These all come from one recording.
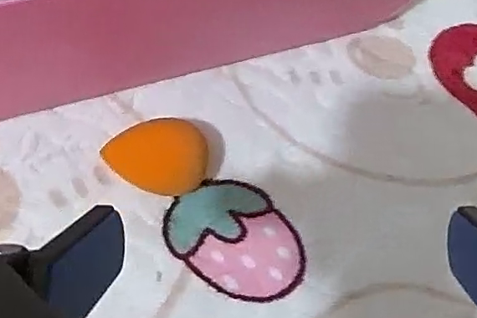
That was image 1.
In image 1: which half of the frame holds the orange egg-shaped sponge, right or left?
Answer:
left
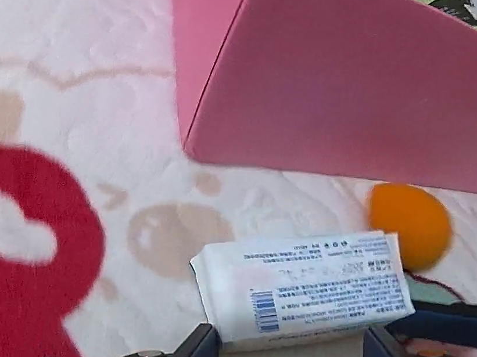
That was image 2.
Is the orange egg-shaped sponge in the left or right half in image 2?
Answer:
right
